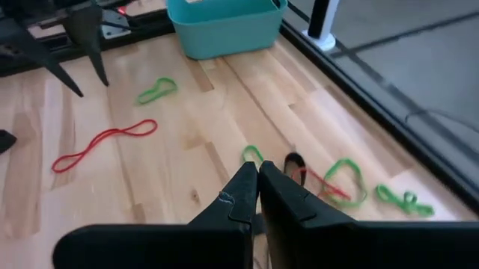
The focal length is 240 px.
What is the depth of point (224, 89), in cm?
40.0
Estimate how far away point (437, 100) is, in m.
1.473
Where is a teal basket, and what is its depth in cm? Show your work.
Position in the image: (223, 27)
Edges: (175, 29), (278, 29)
Apparent span = 278 − 175 = 103 px
Actual span ≈ 17.7 cm
Distance = focal length × actual span / apparent span = 240 × 17.7 / 103 = 41.2 cm
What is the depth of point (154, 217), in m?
0.274
